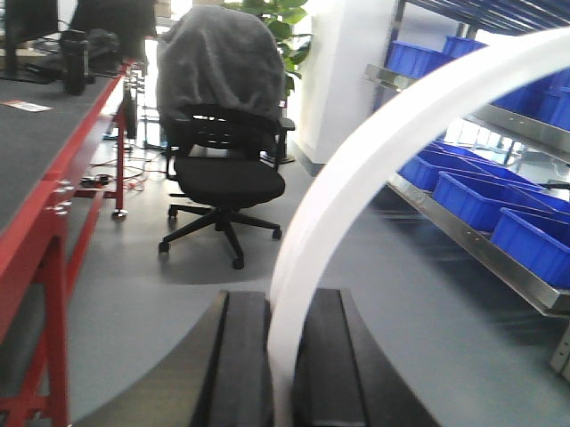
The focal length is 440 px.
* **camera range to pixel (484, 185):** 230.9 cm
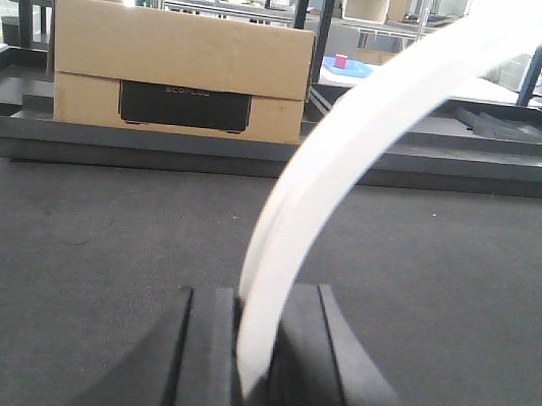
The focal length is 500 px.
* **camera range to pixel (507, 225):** 99.1 cm
